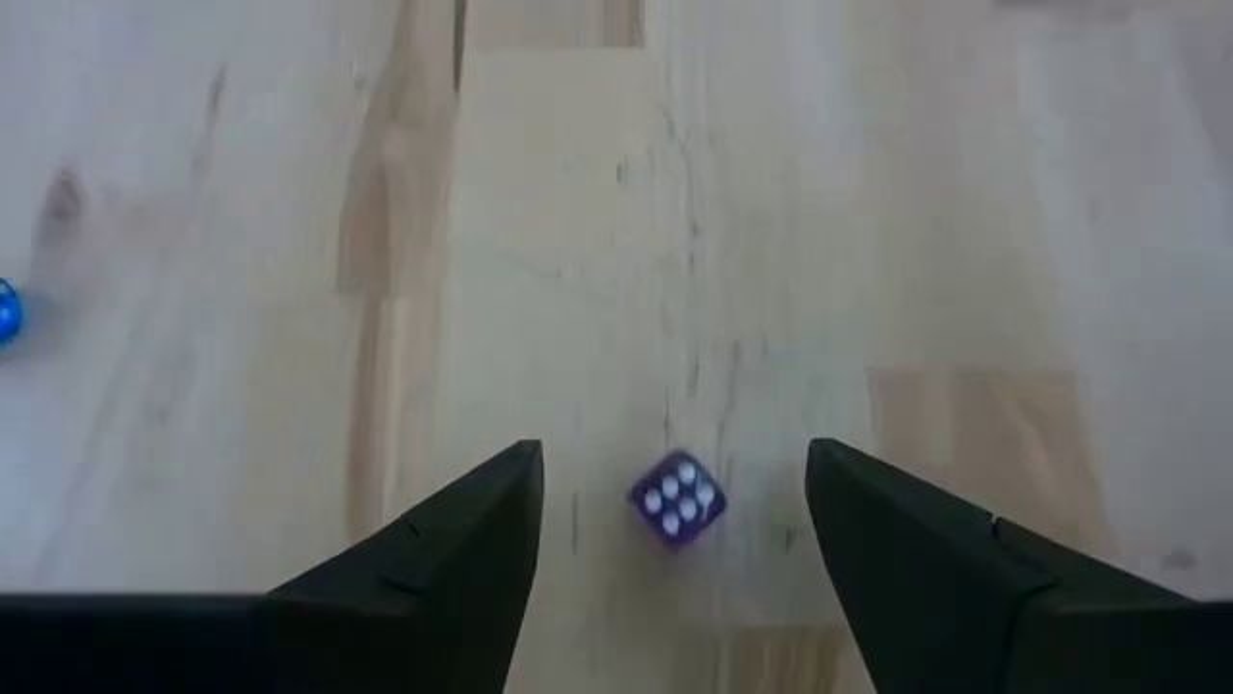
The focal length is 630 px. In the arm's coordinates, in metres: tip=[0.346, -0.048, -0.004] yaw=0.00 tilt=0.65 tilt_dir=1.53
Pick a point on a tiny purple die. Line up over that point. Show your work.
Tiny purple die: at (673, 504)
Going straight down, the gripper lands at: (675, 465)
Offset right in the image ≈ -0.001 m
Offset up in the image ≈ -0.007 m
Image right, in the arm's axes = (cos(yaw), sin(yaw)) = (cos(0.00), sin(0.00)) = (1.000, 0.000)
Image up, in the arm's axes = (-sin(yaw), cos(yaw)) = (0.000, 1.000)
Move = offset right × image right + offset up × image up = -0.001 × (1.000, 0.000) + (-0.007) × (0.000, 1.000) = (-0.001, -0.007) m
Target = tip + move = (0.346, -0.048) + (-0.001, -0.007) = (0.345, -0.055) m
Length of the move = √((-0.001)² + (-0.007)²) = 0.007 m
Lined up before the move (within 0.02 m)? 0.007 < 0.02, so yes
